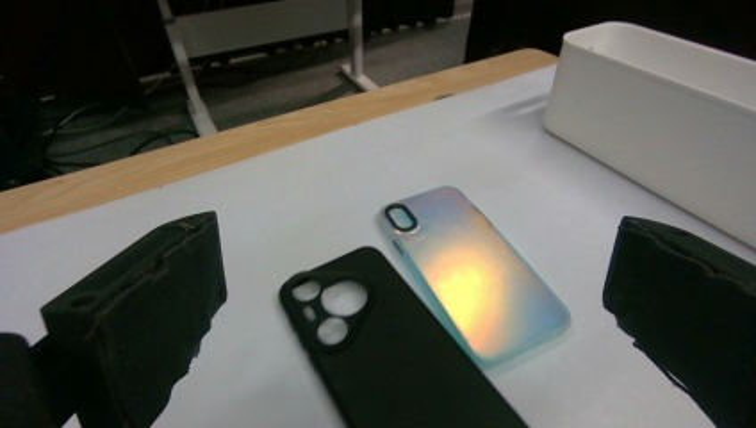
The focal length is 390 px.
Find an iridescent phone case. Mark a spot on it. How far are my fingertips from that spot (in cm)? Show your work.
Where the fingertips would meet: at (411, 240), depth ≈ 11.4 cm
Iridescent phone case: at (496, 307), depth ≈ 25.4 cm
Forward = object depth − fingertip depth = 25.4 − 11.4 = 14.0 cm
Right of the fingertips ≈ 6.8 cm
Down from the fingertips ≈ 5.4 cm
Total distance = √(forward² + right² + down²) = √(14.0² + 6.8² + 5.4²) = 16.5 cm
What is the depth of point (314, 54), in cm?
214.3
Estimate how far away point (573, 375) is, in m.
0.222
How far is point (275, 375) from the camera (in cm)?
21.9
